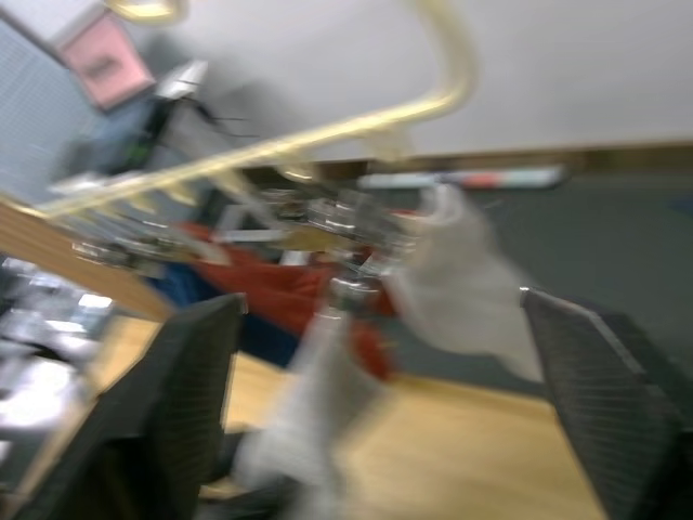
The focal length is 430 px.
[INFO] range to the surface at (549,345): 90 millimetres.
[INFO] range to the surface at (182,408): 70 millimetres.
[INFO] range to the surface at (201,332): 80 millimetres.
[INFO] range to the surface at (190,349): 75 millimetres.
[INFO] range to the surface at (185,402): 71 millimetres.
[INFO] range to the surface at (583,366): 77 millimetres.
